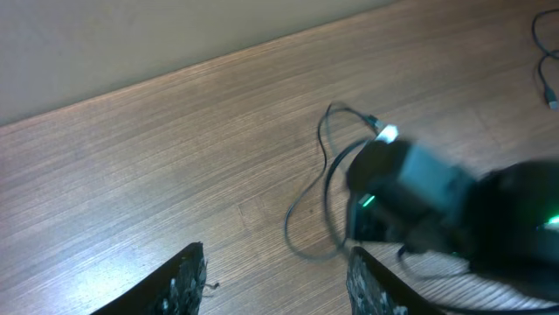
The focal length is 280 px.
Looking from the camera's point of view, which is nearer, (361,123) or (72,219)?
(72,219)

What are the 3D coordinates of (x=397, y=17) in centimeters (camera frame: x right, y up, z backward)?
(26.0, 31.1, -62.0)

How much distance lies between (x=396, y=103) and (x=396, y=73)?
0.228 ft

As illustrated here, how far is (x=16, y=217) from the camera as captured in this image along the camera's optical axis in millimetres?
421

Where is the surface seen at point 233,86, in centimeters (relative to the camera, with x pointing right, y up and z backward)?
(-8.6, 13.4, -52.8)

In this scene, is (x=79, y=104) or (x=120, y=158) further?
(x=79, y=104)

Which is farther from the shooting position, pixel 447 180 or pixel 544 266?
pixel 447 180

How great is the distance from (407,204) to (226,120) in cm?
36.4

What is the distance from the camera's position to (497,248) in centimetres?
18.2

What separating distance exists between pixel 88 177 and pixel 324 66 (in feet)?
1.511

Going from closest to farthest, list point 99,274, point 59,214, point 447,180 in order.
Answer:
point 447,180 < point 99,274 < point 59,214

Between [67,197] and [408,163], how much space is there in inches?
19.16

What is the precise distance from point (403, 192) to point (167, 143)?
397 millimetres

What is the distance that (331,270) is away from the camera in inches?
16.53

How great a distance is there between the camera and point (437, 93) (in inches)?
21.67

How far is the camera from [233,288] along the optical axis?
403 mm

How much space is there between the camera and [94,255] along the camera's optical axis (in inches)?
16.09

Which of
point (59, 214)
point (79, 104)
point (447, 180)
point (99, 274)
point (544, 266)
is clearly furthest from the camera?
point (79, 104)

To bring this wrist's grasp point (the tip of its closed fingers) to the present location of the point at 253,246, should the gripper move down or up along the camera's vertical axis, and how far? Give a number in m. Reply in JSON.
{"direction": "down", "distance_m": 0.099}

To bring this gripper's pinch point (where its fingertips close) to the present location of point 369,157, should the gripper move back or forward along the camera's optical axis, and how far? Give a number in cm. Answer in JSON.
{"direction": "forward", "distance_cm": 13.7}

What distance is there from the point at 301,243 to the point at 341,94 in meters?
0.283

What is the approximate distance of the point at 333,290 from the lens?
16.16 inches

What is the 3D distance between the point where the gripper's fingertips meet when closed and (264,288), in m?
0.347

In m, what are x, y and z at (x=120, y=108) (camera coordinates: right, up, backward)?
(-0.282, 0.087, -0.496)

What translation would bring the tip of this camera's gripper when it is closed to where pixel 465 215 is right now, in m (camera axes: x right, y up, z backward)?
(0.133, -0.007, -0.104)

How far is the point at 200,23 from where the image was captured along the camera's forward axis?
480 mm

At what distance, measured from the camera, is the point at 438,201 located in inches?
7.69
